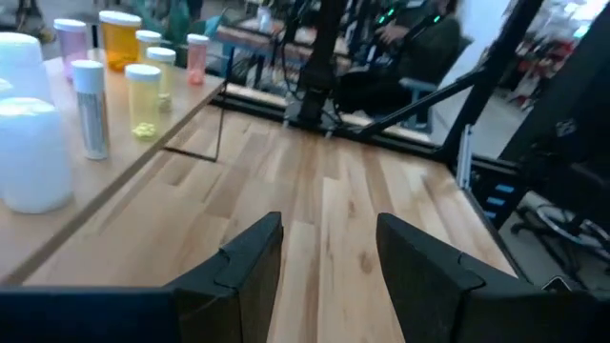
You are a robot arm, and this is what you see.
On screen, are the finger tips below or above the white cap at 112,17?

Below

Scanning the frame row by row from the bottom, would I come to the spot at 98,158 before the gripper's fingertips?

No

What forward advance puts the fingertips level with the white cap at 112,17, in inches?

12.6 in

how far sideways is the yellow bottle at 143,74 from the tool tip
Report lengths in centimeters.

Left: 14.8 cm

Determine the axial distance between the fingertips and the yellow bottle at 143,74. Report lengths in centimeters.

17.3 cm

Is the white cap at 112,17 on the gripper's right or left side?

Left

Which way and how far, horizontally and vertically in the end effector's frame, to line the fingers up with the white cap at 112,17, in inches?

Left: 9.8 in; up: 4.3 in

